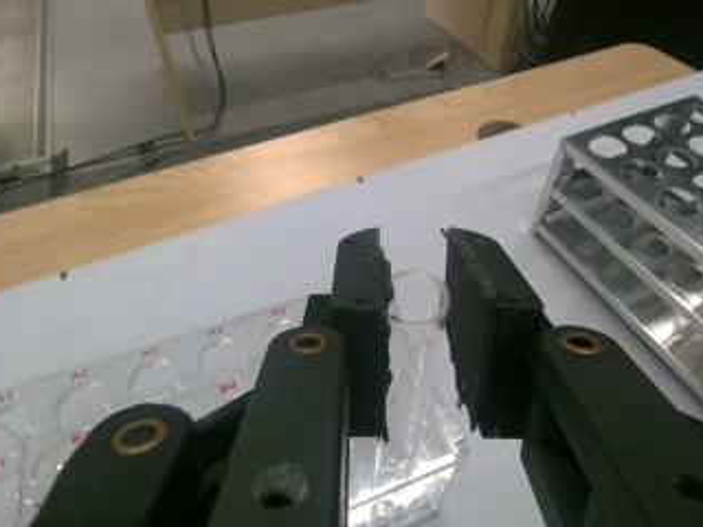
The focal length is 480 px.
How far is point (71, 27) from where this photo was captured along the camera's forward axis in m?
2.16

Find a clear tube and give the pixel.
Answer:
[420,299]

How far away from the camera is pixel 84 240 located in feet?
1.11

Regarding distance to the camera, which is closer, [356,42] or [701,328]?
[701,328]

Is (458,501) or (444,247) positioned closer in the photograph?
(458,501)

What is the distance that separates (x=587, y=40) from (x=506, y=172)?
3.993ft

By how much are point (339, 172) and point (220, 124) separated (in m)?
1.35

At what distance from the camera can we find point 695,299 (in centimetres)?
21.6

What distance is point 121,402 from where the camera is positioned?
0.534 feet

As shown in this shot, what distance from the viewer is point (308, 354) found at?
7.1 centimetres

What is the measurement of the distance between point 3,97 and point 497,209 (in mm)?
2064

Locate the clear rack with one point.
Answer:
(64, 405)

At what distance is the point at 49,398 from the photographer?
0.16 meters

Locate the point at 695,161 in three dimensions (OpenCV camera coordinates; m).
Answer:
(0.174, -0.052, 0.235)

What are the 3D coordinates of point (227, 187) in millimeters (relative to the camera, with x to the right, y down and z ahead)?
(-96, -59, 371)

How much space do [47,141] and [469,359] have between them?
1.84 m

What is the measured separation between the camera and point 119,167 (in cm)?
147.7

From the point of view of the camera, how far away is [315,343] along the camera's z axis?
7.6cm

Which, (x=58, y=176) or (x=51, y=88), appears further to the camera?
(x=51, y=88)
